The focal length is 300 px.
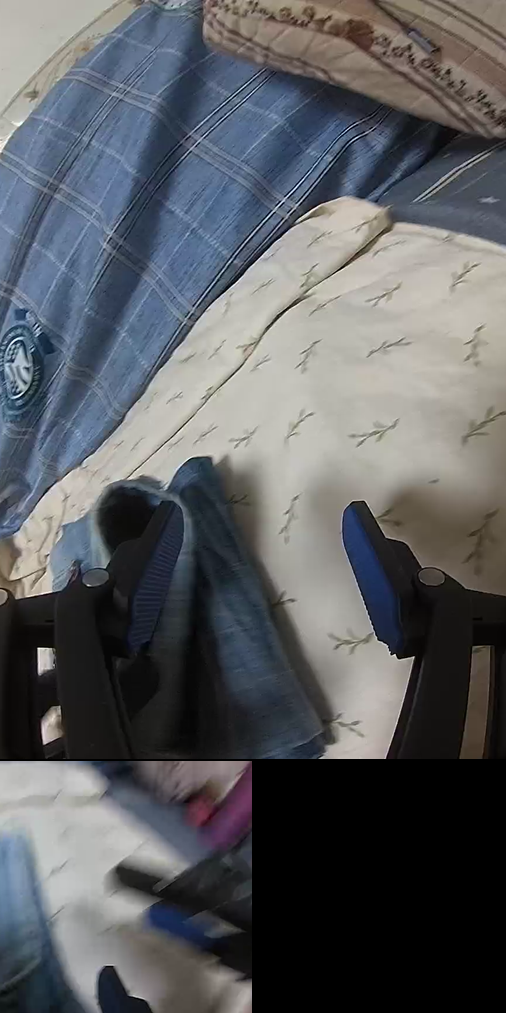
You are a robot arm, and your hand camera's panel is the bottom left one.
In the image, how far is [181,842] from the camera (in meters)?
0.44

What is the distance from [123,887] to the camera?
0.552 ft

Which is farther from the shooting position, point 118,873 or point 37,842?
point 37,842

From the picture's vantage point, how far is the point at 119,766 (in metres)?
0.60

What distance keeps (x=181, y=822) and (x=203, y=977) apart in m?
0.30

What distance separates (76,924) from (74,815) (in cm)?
16.0

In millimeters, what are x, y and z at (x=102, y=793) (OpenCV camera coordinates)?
(-29, -135, 418)

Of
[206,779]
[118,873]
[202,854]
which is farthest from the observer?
[206,779]

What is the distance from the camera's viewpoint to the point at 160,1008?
23.7 centimetres

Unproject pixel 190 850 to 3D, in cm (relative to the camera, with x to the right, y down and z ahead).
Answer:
(9.9, -5.4, 44.0)

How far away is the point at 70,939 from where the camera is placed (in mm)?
232

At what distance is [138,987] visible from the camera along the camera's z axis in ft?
0.77

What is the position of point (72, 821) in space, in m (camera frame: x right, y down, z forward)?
(-0.060, -0.076, 0.336)

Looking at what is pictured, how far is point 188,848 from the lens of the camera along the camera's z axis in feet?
1.44

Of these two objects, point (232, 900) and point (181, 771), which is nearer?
point (232, 900)

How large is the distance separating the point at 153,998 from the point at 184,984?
0.141 ft

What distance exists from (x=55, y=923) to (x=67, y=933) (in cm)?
1.3

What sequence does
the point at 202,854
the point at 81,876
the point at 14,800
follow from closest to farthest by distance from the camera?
1. the point at 81,876
2. the point at 14,800
3. the point at 202,854

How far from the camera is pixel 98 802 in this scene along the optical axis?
0.41 metres

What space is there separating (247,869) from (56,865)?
0.19 m

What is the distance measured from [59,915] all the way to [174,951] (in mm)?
117

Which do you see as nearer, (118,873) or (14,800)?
(118,873)

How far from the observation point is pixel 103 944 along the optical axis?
0.789ft
